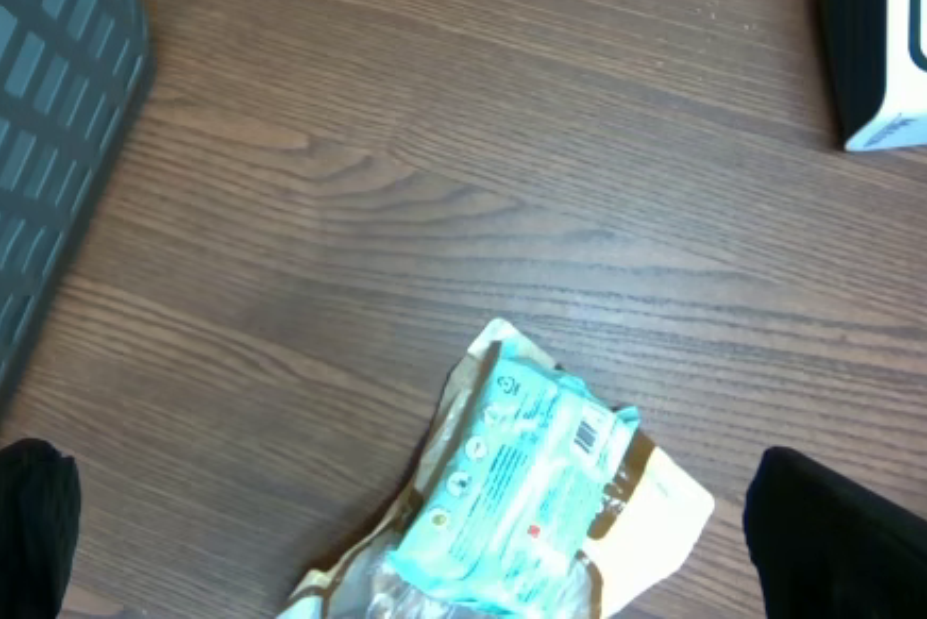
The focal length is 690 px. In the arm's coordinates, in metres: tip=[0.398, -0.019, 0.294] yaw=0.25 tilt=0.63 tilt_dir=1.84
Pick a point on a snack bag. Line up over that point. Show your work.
Snack bag: at (549, 513)
Spot straight below the gripper: (404, 390)
Error right in the picture ≈ 0.070 m
Error up in the picture ≈ -0.056 m
Picture right, in the arm's axes = (cos(yaw), sin(yaw)) = (cos(0.25), sin(0.25)) = (0.969, 0.247)
Picture up, in the arm's axes = (-sin(yaw), cos(yaw)) = (-0.247, 0.969)
Move = error right * picture right + error up * picture up = 0.070 * (0.969, 0.247) + (-0.056) * (-0.247, 0.969) = (0.082, -0.037) m
Target = tip + move = (0.398, -0.019) + (0.082, -0.037) = (0.480, -0.056) m
Length of the move = sqrt(0.082^2 + (-0.037)^2) = 0.090 m
Already lined up (within 0.02 m)? 0.090 >= 0.02, so no
